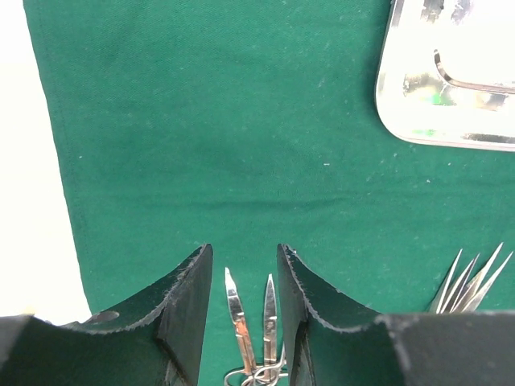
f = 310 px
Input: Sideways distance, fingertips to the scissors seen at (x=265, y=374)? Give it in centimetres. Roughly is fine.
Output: Estimate: 1 centimetre right.
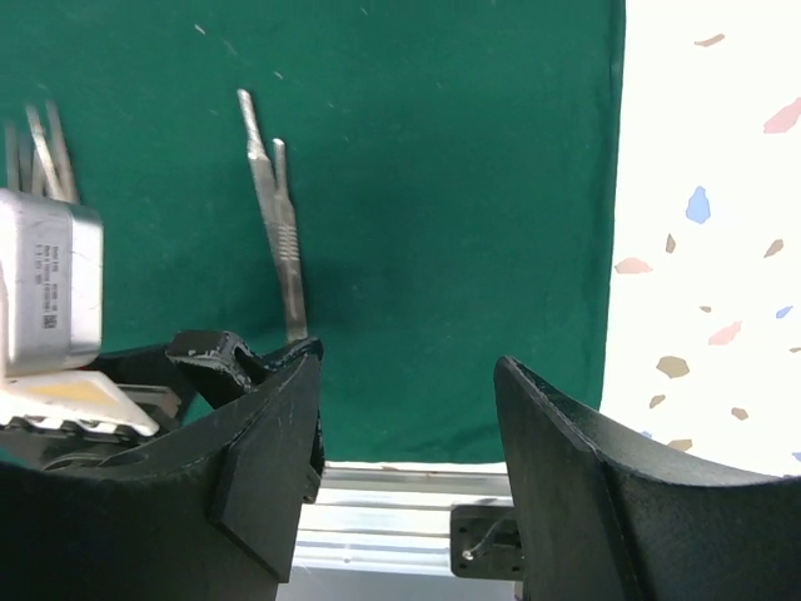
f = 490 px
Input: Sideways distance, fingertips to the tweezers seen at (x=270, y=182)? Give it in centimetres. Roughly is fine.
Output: Estimate: 7 centimetres left.
